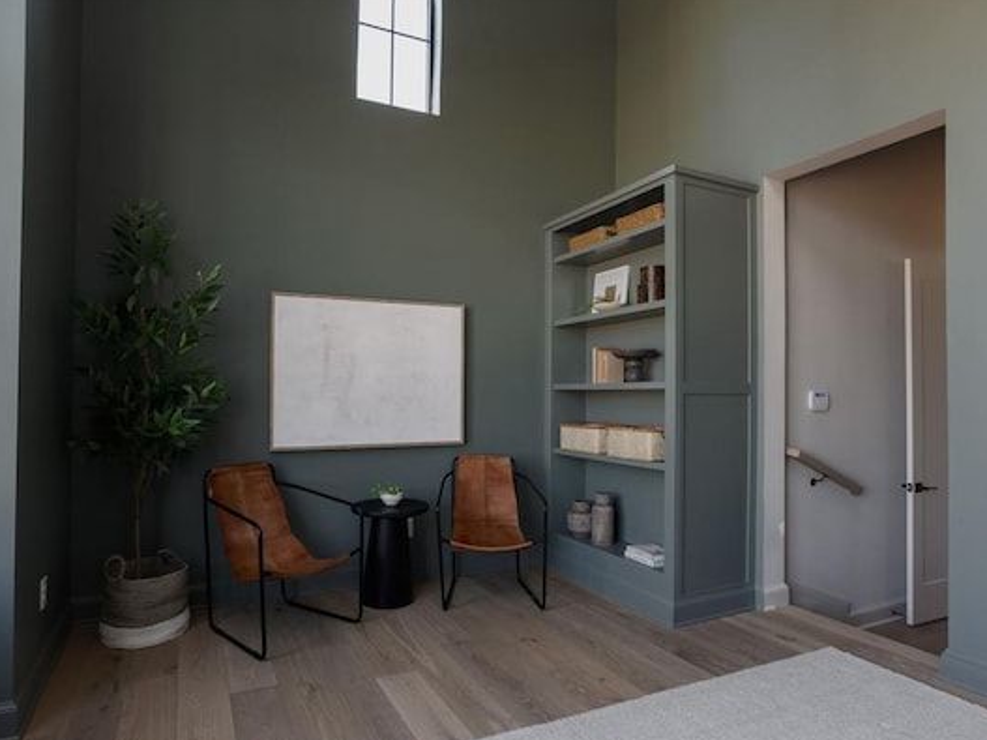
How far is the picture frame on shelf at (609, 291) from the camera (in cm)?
382.8
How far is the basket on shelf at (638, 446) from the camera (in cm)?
334.8
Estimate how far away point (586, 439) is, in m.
3.73
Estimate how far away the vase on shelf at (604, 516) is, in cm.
371.5
